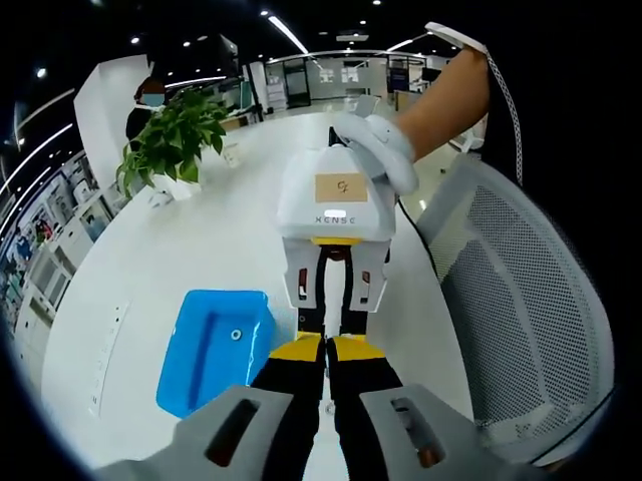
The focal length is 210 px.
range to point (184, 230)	438 millimeters.
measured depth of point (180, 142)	374 millimeters.
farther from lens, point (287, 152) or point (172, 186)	Point (287, 152).
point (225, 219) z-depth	448 millimeters.
